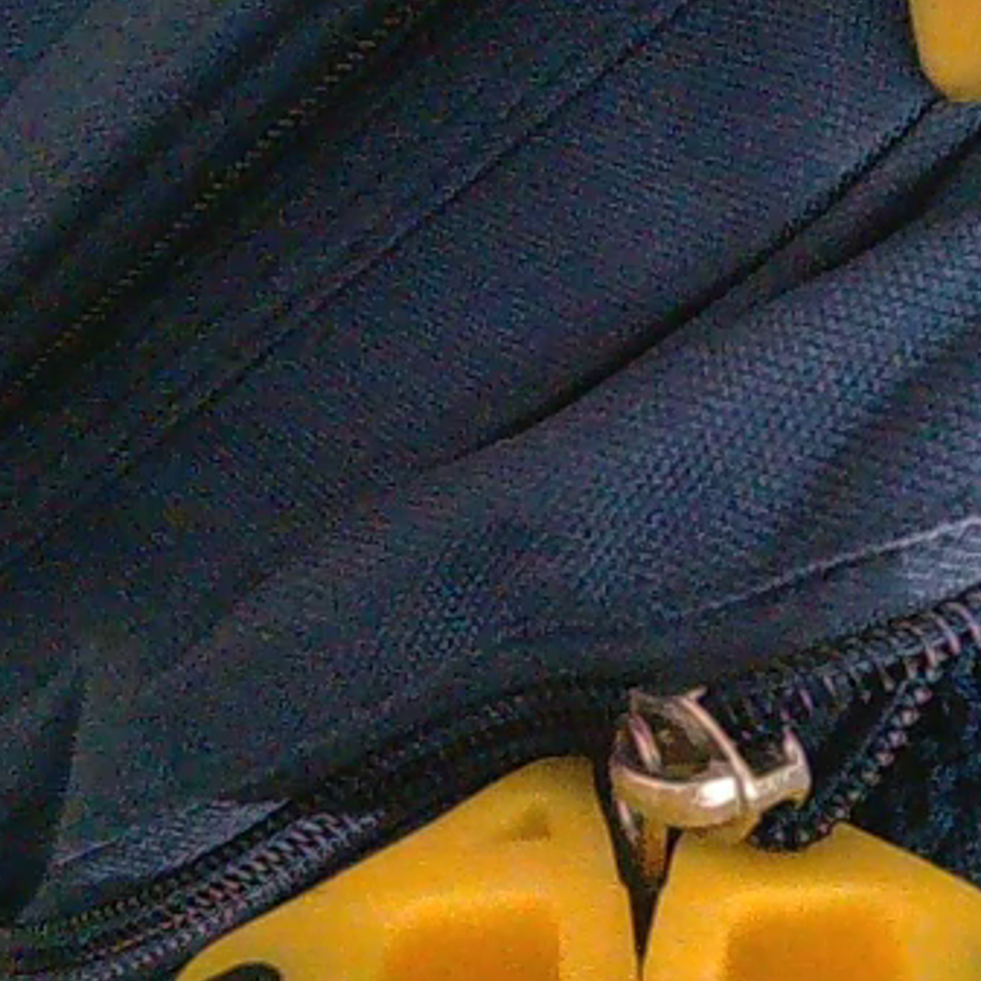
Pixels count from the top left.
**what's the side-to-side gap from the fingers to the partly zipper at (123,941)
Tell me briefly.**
46 mm to the left, approximately.

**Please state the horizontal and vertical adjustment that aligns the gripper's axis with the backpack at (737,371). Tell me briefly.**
That's 6 mm to the right and 41 mm up.

